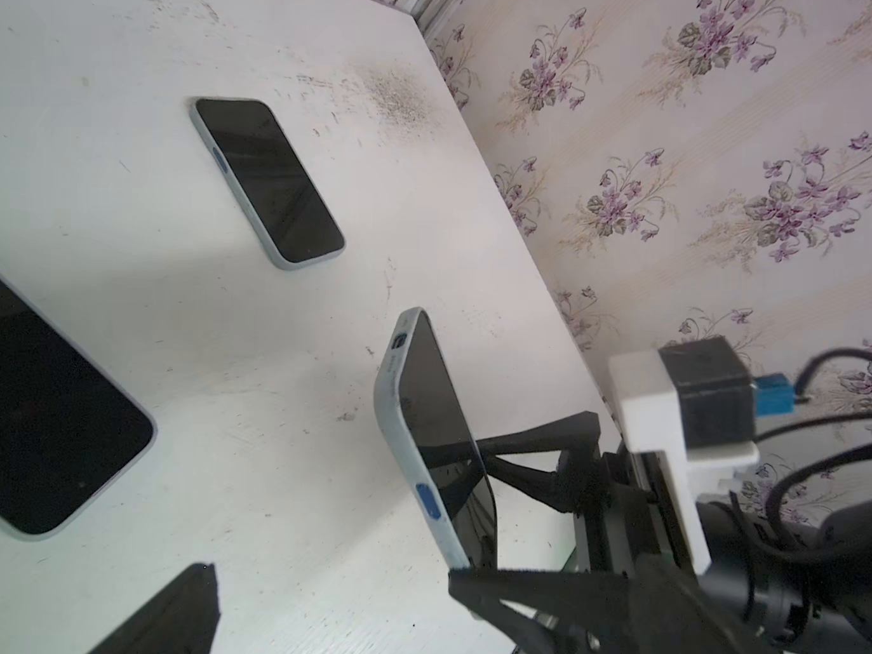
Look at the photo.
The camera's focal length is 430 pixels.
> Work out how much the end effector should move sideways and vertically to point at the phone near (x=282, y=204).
Left: 11.8 centimeters; up: 2.2 centimeters
